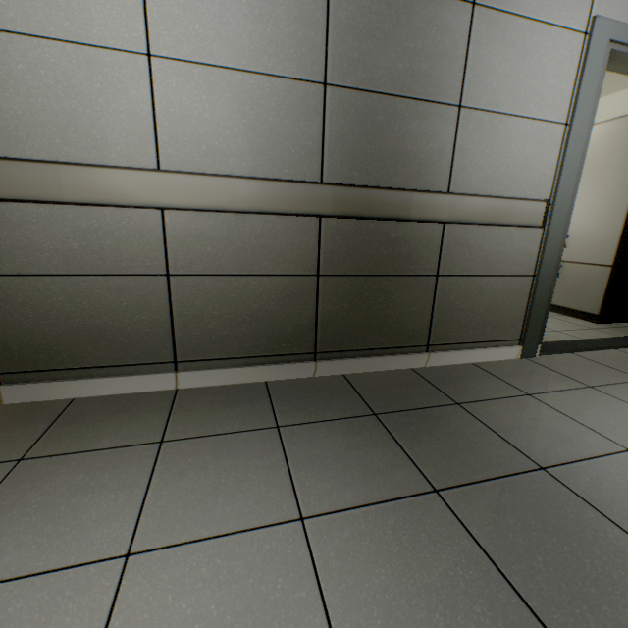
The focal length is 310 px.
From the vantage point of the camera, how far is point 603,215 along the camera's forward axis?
11.0 ft

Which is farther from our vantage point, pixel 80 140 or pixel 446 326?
pixel 446 326

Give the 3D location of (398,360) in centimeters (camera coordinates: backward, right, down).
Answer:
(-214, 58, 32)

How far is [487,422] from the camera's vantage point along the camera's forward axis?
1.58 metres

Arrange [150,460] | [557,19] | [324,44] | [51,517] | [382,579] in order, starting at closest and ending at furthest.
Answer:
[382,579], [51,517], [150,460], [324,44], [557,19]

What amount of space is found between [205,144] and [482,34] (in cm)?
165

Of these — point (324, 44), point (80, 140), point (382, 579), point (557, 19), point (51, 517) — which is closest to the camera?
point (382, 579)

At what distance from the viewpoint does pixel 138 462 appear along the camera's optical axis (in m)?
1.22

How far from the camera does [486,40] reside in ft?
5.77

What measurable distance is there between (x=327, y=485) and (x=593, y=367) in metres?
2.33

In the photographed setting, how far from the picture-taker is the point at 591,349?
264 cm

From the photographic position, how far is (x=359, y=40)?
5.22 ft

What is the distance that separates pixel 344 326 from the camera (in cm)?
199

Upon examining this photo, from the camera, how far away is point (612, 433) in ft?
5.00

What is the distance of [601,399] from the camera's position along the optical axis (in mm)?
1843

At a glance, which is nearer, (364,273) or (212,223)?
(212,223)

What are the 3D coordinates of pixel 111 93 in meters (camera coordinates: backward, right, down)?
(-1.39, -0.90, -0.97)

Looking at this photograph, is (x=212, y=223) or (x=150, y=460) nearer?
(x=150, y=460)

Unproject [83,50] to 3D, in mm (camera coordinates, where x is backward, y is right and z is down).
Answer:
(-1328, -973, -1114)

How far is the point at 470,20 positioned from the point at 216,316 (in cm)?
213

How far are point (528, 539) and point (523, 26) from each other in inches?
99.7

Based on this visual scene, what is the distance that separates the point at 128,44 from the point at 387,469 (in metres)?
2.09

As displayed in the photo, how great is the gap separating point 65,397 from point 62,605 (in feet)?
3.79
